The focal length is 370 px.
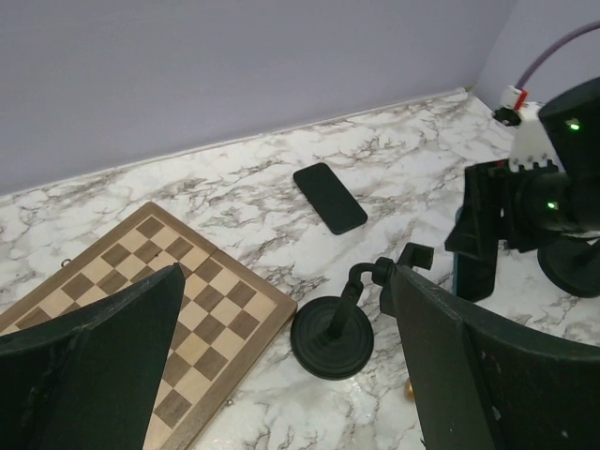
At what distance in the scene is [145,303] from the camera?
0.373 ft

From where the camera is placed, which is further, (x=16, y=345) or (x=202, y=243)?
(x=202, y=243)

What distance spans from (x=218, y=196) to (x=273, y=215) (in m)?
0.10

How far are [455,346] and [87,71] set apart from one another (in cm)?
59.4

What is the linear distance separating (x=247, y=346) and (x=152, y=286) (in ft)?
1.18

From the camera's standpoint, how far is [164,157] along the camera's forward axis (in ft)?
2.18

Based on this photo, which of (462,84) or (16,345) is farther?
(462,84)

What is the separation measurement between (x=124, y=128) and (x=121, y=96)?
61mm

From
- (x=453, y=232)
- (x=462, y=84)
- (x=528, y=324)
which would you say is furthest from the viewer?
(x=462, y=84)

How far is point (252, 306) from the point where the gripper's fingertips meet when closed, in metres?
0.35

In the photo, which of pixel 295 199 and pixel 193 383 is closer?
pixel 193 383

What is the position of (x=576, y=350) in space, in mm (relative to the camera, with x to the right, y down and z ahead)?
(49, 22, 65)

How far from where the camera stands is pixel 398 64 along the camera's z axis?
74.7 centimetres

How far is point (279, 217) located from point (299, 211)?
0.04 m

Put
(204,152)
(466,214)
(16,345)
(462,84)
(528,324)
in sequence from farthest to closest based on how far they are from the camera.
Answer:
1. (462,84)
2. (204,152)
3. (528,324)
4. (466,214)
5. (16,345)

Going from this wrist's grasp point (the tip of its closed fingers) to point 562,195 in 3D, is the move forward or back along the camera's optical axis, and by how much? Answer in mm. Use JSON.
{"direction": "forward", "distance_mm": 176}

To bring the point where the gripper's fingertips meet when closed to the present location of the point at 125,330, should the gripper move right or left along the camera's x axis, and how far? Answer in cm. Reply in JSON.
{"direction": "left", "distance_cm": 4.3}

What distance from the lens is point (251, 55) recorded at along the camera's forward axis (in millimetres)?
598

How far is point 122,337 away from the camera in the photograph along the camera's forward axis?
99 millimetres

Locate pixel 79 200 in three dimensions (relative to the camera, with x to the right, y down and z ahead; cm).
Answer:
(-36.4, -4.8, 59.3)

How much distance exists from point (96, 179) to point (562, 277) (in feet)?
2.56

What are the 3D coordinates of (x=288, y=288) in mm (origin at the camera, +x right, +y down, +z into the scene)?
(-21, 85, 535)

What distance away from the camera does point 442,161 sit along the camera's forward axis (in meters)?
0.72

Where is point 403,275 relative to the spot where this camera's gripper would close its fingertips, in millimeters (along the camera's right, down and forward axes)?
(43, -2, -15)

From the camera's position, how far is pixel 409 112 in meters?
0.81

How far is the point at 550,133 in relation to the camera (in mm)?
293

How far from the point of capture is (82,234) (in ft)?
1.82
